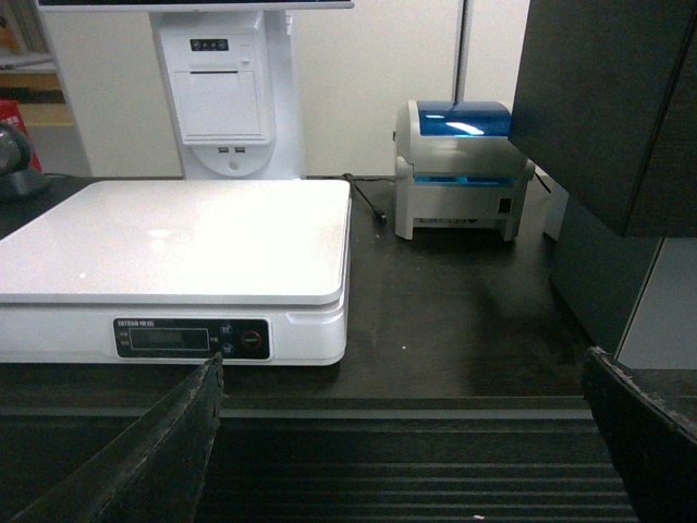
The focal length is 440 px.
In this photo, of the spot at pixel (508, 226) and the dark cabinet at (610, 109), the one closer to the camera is the dark cabinet at (610, 109).
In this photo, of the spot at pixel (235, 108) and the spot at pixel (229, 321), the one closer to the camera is the spot at pixel (229, 321).
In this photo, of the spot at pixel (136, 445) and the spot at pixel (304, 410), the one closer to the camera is the spot at pixel (136, 445).
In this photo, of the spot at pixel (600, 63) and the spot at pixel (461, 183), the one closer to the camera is the spot at pixel (600, 63).
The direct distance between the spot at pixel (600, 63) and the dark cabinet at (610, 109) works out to 38 millimetres.
